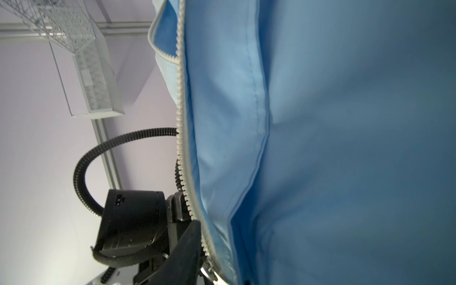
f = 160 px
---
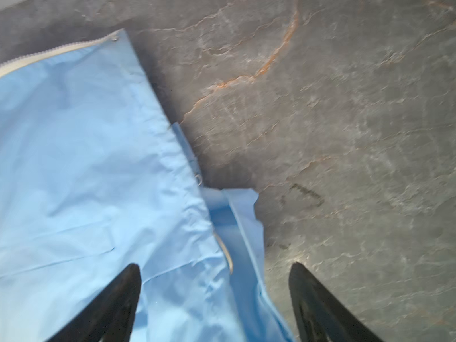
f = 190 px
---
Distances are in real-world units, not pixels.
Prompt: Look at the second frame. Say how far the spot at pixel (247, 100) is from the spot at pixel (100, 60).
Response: 16.4 cm

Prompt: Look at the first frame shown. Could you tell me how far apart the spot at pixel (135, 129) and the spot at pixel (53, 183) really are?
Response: 30.8 cm

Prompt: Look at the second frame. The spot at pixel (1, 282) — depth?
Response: 19.7 cm

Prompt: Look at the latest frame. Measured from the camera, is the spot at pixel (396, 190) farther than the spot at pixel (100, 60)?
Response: yes

